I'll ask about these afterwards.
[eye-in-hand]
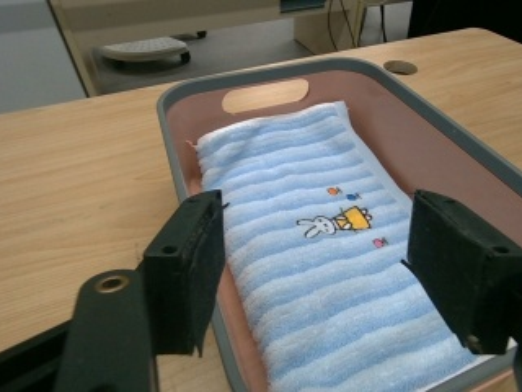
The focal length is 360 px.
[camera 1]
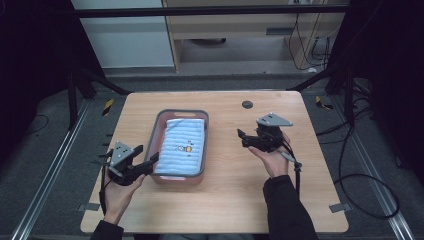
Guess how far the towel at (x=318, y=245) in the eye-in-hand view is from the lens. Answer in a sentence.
From the lens, the towel at (x=318, y=245) in the eye-in-hand view is about 0.251 meters away.

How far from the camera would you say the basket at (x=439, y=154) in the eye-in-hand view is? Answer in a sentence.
The distance between the camera and the basket at (x=439, y=154) in the eye-in-hand view comes out to 0.254 meters.

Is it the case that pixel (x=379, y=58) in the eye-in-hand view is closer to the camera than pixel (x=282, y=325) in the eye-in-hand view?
no

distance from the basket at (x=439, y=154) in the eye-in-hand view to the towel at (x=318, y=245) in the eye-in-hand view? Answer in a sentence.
The basket at (x=439, y=154) in the eye-in-hand view and the towel at (x=318, y=245) in the eye-in-hand view sit about 0.112 meters from each other.

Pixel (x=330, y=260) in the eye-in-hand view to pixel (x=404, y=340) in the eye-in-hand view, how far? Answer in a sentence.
Taking depth into account, pixel (x=330, y=260) in the eye-in-hand view and pixel (x=404, y=340) in the eye-in-hand view are 0.068 meters apart.

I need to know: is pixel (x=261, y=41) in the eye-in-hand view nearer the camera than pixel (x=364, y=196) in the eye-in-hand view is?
no

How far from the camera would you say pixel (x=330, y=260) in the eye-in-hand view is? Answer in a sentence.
Pixel (x=330, y=260) in the eye-in-hand view has a depth from the camera of 0.243 meters.

